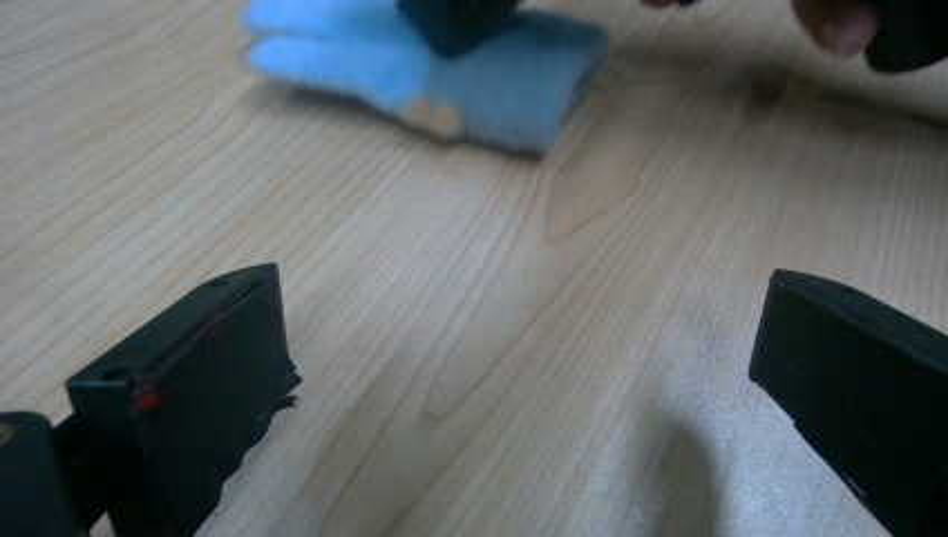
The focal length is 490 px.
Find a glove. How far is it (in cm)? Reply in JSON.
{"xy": [499, 95], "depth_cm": 14.2}
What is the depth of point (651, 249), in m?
0.132
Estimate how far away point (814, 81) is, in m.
0.174
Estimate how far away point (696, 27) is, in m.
0.193
